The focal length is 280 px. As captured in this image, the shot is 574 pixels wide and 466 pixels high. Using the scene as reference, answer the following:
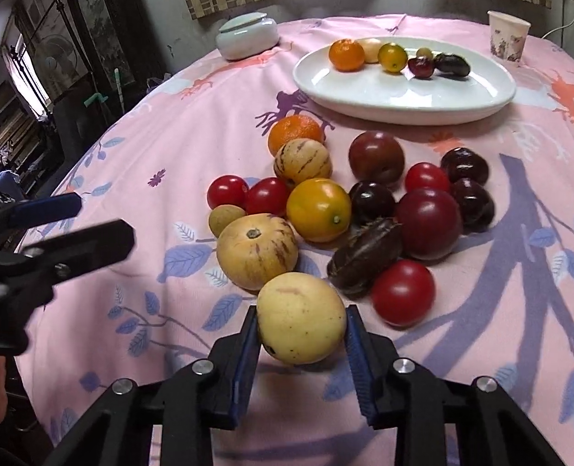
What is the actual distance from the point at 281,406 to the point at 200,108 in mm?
389

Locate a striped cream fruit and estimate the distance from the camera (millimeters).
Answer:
[303, 161], 175 millimeters

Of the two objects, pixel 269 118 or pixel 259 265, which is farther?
pixel 269 118

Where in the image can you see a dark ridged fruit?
(365, 255)

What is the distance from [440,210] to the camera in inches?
4.98

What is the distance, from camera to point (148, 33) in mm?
1198

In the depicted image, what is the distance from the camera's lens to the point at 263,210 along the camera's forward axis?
0.595 feet

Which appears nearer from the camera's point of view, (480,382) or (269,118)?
(480,382)

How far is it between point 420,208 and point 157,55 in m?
1.825

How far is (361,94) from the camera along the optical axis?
0.884ft

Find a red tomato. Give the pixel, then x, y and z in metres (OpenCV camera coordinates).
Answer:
(402, 292), at (0.051, 0.026, 0.115)

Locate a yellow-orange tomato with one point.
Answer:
(318, 209)

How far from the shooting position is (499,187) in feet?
0.525

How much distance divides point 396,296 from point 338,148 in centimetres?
14.4

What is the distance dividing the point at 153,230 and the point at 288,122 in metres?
0.145

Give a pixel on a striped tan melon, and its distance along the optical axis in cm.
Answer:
[257,250], 14.4 cm

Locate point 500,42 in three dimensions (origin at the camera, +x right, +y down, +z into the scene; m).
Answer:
(0.314, -0.295, 0.257)

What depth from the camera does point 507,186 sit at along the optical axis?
0.521 feet

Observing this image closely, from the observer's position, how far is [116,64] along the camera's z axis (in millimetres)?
1263

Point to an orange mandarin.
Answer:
(294, 133)

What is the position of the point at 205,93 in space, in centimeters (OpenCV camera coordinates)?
(-13.8, -23.1, 41.2)

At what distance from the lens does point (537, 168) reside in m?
0.158

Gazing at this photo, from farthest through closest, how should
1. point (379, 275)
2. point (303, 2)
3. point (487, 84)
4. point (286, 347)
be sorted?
point (303, 2)
point (487, 84)
point (379, 275)
point (286, 347)
